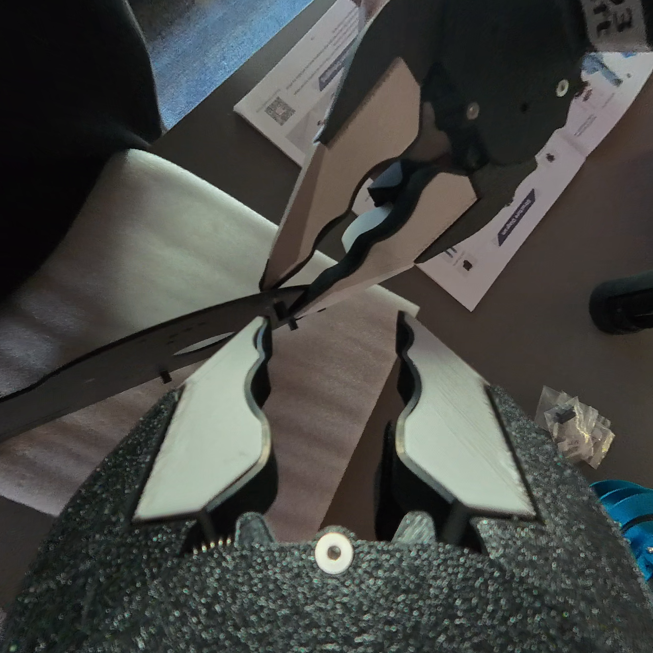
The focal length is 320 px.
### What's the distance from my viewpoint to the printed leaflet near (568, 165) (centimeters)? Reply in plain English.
The printed leaflet near (568, 165) sits about 33.3 centimeters away.

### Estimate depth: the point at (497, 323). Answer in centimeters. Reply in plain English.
Its depth is about 30.7 centimeters.

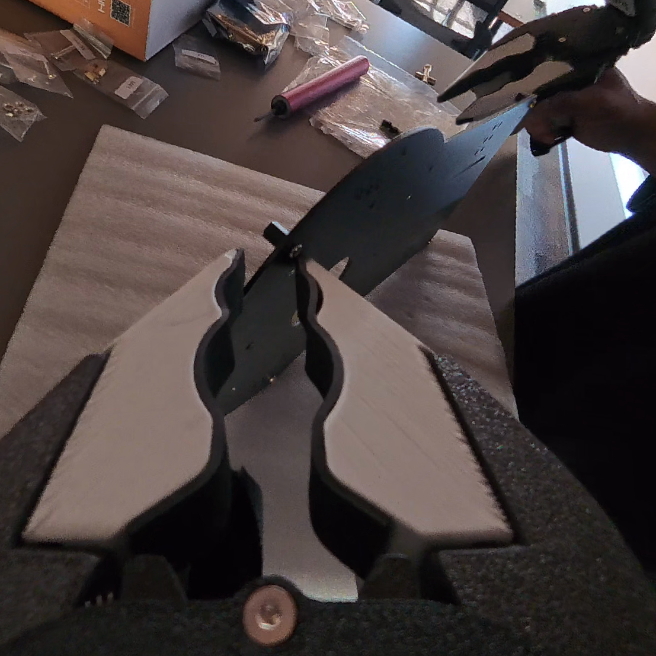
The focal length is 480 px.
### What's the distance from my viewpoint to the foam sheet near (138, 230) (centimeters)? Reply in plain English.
The foam sheet near (138, 230) sits about 28.4 centimeters away.

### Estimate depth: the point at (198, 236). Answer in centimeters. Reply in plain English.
Its depth is about 30.2 centimeters.

